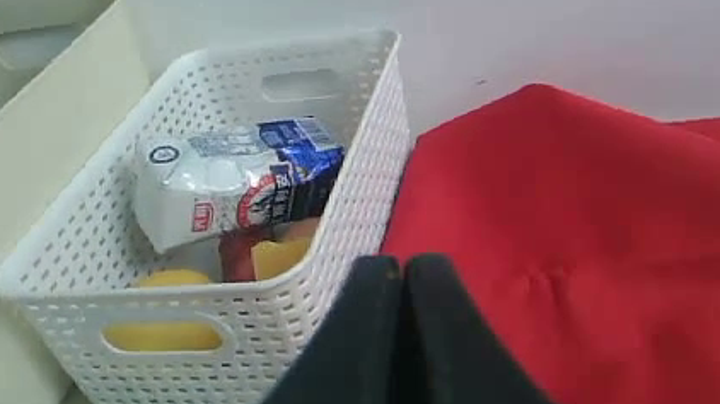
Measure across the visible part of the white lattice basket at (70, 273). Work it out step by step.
Real span ≈ 24.1 cm
Edge pixels: (81, 390), (383, 33)
Span in pixels = √((383 - 81)² + (390 - 33)²) = 468 px
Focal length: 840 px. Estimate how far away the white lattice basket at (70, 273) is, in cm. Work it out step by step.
Distance = focal length · real span / span in pixels = 840 · 24.1 / 468 = 43.3 cm
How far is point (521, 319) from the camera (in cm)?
36.2
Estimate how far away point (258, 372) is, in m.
0.350
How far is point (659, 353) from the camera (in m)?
0.325
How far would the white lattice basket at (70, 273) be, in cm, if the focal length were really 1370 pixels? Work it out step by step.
Distance = focal length · real span / span in pixels = 1370 · 24.1 / 468 = 70.5 cm
